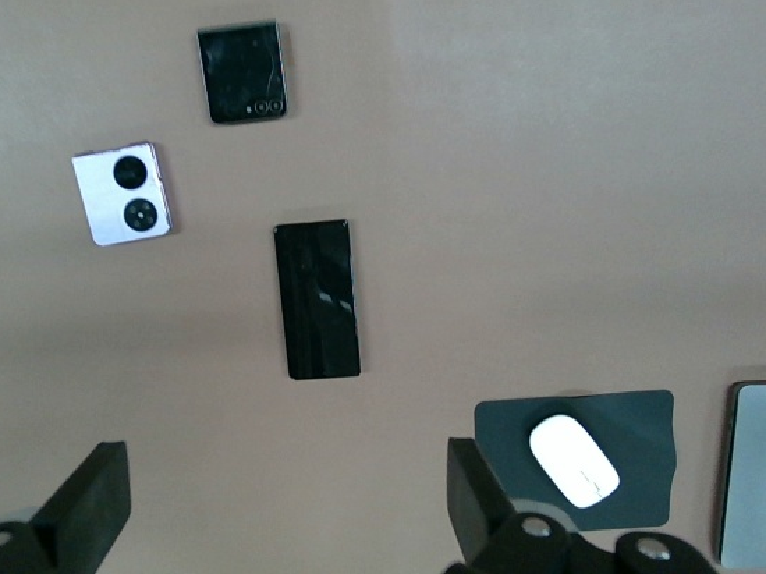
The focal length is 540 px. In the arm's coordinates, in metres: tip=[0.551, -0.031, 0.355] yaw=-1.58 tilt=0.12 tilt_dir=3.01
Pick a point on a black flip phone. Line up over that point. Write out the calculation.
Black flip phone: at (315, 273)
Where the gripper would land: (319, 232)
Gap right in the image ~ -0.005 m
Gap up in the image ~ -0.040 m
Image right, in the arm's axes = (cos(yaw), sin(yaw)) = (cos(-1.58), sin(-1.58)) = (-0.009, -1.000)
Image up, in the arm's axes = (-sin(yaw), cos(yaw)) = (1.000, -0.009)
Move = gap right * image right + gap up * image up = -0.005 * (-0.009, -1.000) + (-0.040) * (1.000, -0.009) = (-0.040, 0.005) m
Goal = tip + move = (0.551, -0.031) + (-0.040, 0.005) = (0.511, -0.026) m
Length of the move = sqrt((-0.040)**2 + 0.005**2) = 0.040 m
Already lined up (within 0.02 m)? 0.040 >= 0.02, so no
